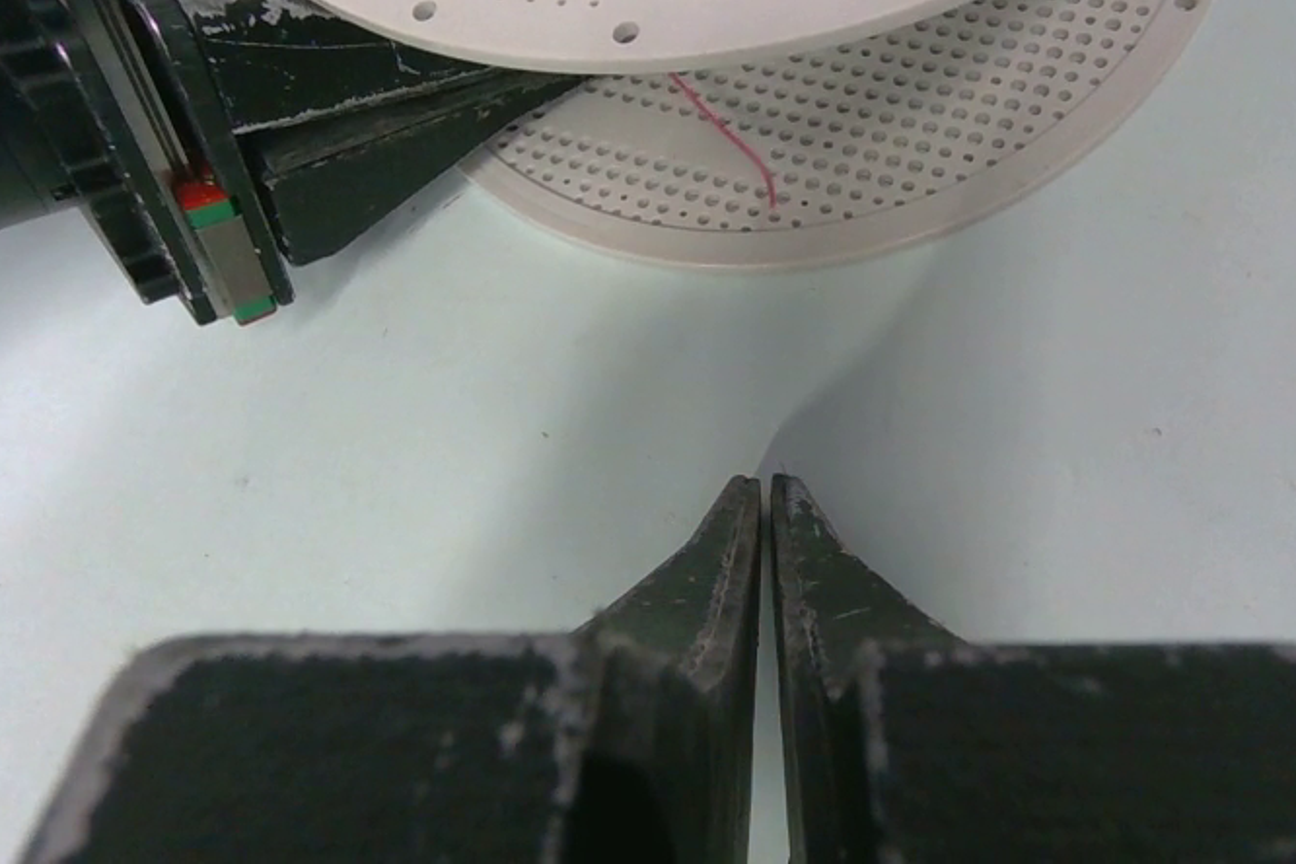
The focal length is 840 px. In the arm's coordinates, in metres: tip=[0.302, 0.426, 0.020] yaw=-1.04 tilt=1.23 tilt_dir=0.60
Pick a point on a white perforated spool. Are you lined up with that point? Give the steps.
White perforated spool: at (913, 125)
Spot straight below the gripper: (769, 501)
Error right in the image ≈ 0.031 m
Error up in the image ≈ 0.076 m
Image right, in the arm's axes = (cos(yaw), sin(yaw)) = (cos(-1.04), sin(-1.04)) = (0.506, -0.862)
Image up, in the arm's axes = (-sin(yaw), cos(yaw)) = (0.862, 0.506)
Move = error right × image right + error up × image up = 0.031 × (0.506, -0.862) + 0.076 × (0.862, 0.506) = (0.081, 0.012) m
New position = tip + move = (0.302, 0.426) + (0.081, 0.012) = (0.383, 0.438) m
Distance to move = √(0.081² + 0.012²) = 0.082 m
Lined up (within 0.02 m)? 0.082 ≥ 0.02, so no
